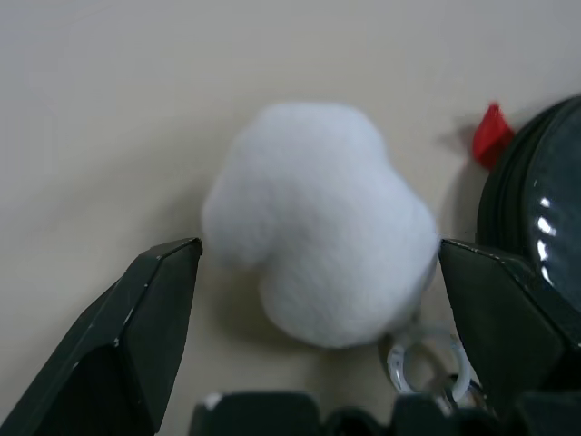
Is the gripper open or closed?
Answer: The gripper is open.
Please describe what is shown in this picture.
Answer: A soft, white, fluffy object rests on a pale surface between two dark gripper fingers, with a round, glossy black object, a small red item and a translucent ring nearby.
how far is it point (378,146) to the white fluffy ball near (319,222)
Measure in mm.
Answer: Approximately 30 millimetres.
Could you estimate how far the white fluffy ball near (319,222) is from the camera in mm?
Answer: Approximately 78 millimetres.
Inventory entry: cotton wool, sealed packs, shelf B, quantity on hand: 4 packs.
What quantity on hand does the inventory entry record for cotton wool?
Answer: The entry records a quantity of 4 packs.
